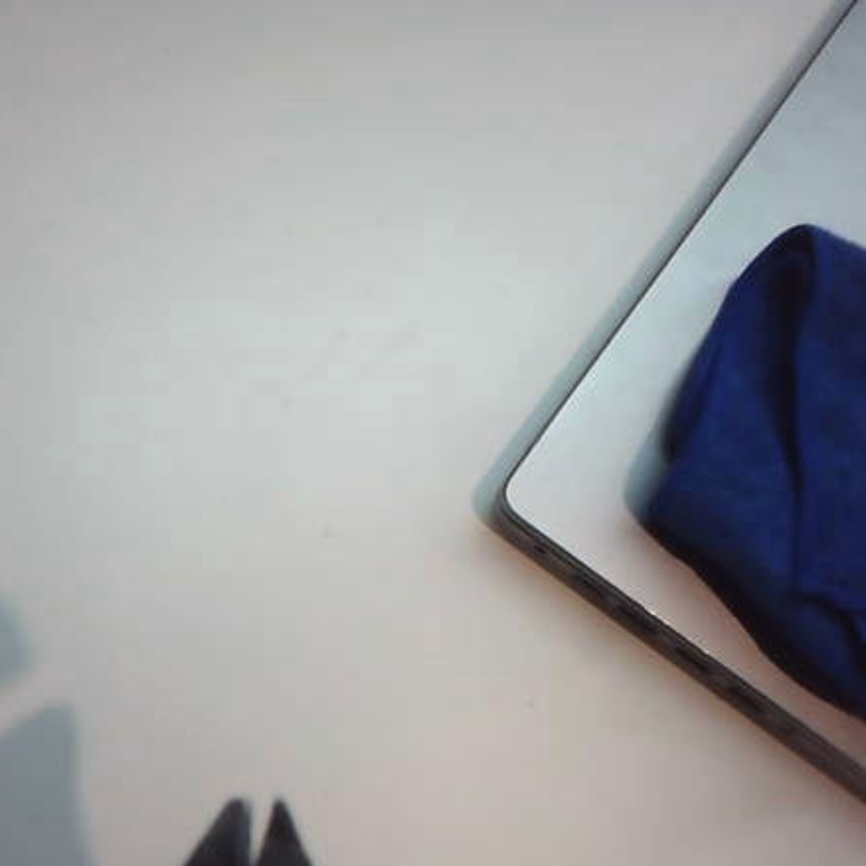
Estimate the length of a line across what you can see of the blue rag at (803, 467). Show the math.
True size ≈ 15.3 cm
Opposite edges: (803, 226), (803, 685)
Size in the image = 685 - 226 = 459 px
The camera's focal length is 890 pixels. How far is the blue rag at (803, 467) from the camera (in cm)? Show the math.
Distance = focal length × true size / size in the image = 890 × 15.3 / 459 = 29.7 cm
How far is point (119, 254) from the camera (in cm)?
33.3
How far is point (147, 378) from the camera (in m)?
0.320
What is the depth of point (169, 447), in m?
0.313
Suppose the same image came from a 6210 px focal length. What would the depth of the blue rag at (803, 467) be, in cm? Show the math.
Distance = focal length × true size / size in the image = 6210 × 15.3 / 459 = 207.0 cm
